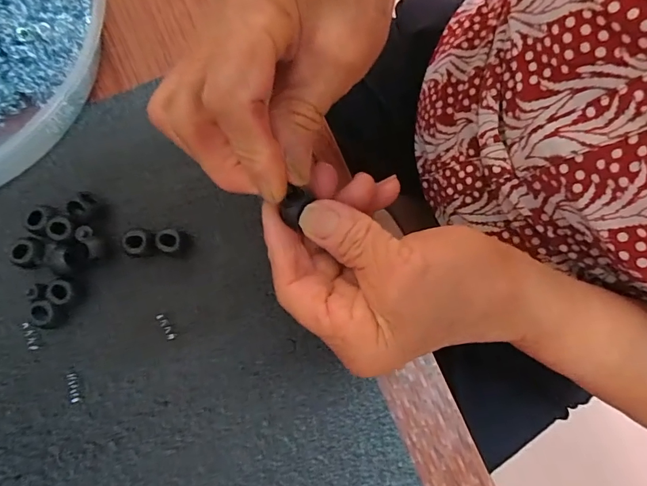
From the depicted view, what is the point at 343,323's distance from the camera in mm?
171

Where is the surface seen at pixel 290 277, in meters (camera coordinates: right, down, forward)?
(-0.014, 0.015, 0.185)

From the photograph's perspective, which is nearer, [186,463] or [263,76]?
[263,76]

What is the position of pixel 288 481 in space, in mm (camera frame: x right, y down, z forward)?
(-19, 132, 237)

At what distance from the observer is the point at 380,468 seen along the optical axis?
239 mm

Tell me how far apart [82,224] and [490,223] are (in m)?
0.270

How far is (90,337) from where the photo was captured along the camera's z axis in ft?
0.810

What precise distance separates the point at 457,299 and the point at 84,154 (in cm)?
23.5

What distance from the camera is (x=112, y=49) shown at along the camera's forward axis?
28.1cm

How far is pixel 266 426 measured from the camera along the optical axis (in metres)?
0.241

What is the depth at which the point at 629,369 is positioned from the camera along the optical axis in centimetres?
21.3

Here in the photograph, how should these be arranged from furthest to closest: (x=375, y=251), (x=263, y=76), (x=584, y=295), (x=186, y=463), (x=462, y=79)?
(x=462, y=79), (x=186, y=463), (x=584, y=295), (x=375, y=251), (x=263, y=76)

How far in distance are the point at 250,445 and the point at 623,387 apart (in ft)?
0.653

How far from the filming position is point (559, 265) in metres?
0.293

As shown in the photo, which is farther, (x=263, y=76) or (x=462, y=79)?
(x=462, y=79)

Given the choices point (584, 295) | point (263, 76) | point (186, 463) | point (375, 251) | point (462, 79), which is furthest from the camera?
point (462, 79)

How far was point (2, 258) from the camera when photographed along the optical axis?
0.253m

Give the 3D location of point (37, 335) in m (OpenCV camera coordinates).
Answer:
(-0.164, 0.053, 0.246)

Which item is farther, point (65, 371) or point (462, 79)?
point (462, 79)

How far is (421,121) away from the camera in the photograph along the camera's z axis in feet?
1.175

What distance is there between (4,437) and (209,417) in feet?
0.376

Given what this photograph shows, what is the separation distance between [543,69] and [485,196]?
0.092 meters

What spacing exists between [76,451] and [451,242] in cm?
23.2
